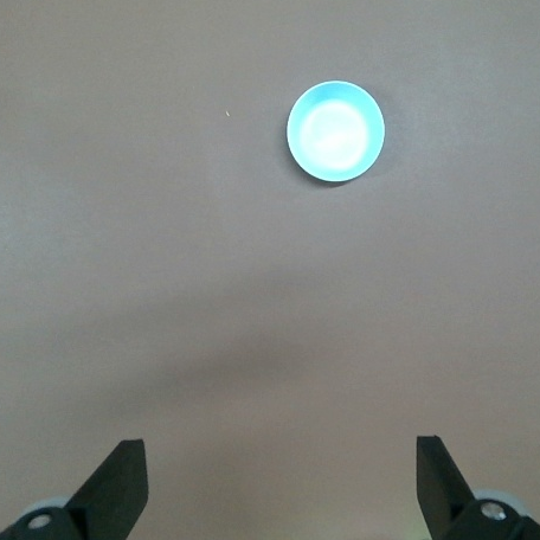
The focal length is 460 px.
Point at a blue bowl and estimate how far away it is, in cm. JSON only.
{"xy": [335, 133], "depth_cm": 60.0}
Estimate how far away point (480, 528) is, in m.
0.098
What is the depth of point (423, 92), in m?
0.593
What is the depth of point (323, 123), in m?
0.598
